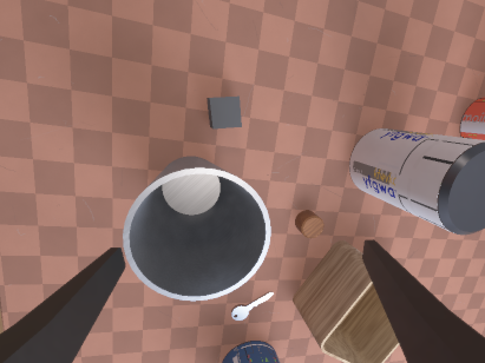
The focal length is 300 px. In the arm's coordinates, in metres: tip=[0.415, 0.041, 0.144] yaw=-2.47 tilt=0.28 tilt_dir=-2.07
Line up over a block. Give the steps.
Block: at (224, 112)
Spot straight below the gripper: (209, 177)
Gap right in the picture ≈ 0.015 m
Gap up in the picture ≈ 0.054 m
Picture right, in the arm's axes = (cos(yaw), sin(yaw)) = (cos(-2.47), sin(-2.47)) = (-0.783, -0.622)
Picture up, in the arm's axes = (-sin(yaw), cos(yaw)) = (0.622, -0.783)
Move = gap right × picture right + gap up × picture up = 0.015 × (-0.783, -0.622) + 0.054 × (0.622, -0.783) = (0.022, -0.052) m
Goal = tip + move = (0.415, 0.041) + (0.022, -0.052) = (0.437, -0.011) m
Distance to move = √(0.022² + (-0.052)²) = 0.056 m
Lined up before the move (within 0.02 m)? 0.056 ≥ 0.02, so no
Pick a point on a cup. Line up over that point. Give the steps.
Cup: at (196, 231)
Spot straight below the gripper: (209, 177)
Gap right in the picture ≈ -0.017 m
Gap up in the picture ≈ -0.036 m
Picture right, in the arm's axes = (cos(yaw), sin(yaw)) = (cos(-2.47), sin(-2.47)) = (-0.783, -0.622)
Picture up, in the arm's axes = (-sin(yaw), cos(yaw)) = (0.622, -0.783)
Move = gap right × picture right + gap up × picture up = -0.017 × (-0.783, -0.622) + (-0.036) × (0.622, -0.783) = (-0.009, 0.039) m
Goal = tip + move = (0.415, 0.041) + (-0.009, 0.039) = (0.406, 0.080) m
Distance to move = √((-0.009)² + 0.039²) = 0.040 m
Lined up before the move (within 0.02 m)? 0.040 ≥ 0.02, so no
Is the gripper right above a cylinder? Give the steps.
Cylinder: at (309, 224)
Spot straight below the gripper: (209, 177)
Gap right in the picture ≈ 0.089 m
Gap up in the picture ≈ -0.050 m
Picture right, in the arm's axes = (cos(yaw), sin(yaw)) = (cos(-2.47), sin(-2.47)) = (-0.783, -0.622)
Picture up, in the arm's axes = (-sin(yaw), cos(yaw)) = (0.622, -0.783)
Move = gap right × picture right + gap up × picture up = 0.089 × (-0.783, -0.622) + (-0.050) × (0.622, -0.783) = (-0.101, -0.016) m
Goal = tip + move = (0.415, 0.041) + (-0.101, -0.016) = (0.314, 0.025) m
Distance to move = √((-0.101)² + (-0.016)²) = 0.102 m
Lined up (within 0.02 m)? 0.102 ≥ 0.02, so no
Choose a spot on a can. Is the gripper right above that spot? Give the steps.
Can: at (437, 177)
Spot straight below the gripper: (209, 177)
Gap right in the picture ≈ 0.140 m
Gap up in the picture ≈ 0.012 m
Picture right, in the arm's axes = (cos(yaw), sin(yaw)) = (cos(-2.47), sin(-2.47)) = (-0.783, -0.622)
Picture up, in the arm's axes = (-sin(yaw), cos(yaw)) = (0.622, -0.783)
Move = gap right × picture right + gap up × picture up = 0.140 × (-0.783, -0.622) + 0.012 × (0.622, -0.783) = (-0.102, -0.096) m
Goal = tip + move = (0.415, 0.041) + (-0.102, -0.096) = (0.313, -0.055) m
Distance to move = √((-0.102)² + (-0.096)²) = 0.140 m
Lined up (within 0.02 m)? 0.140 ≥ 0.02, so no
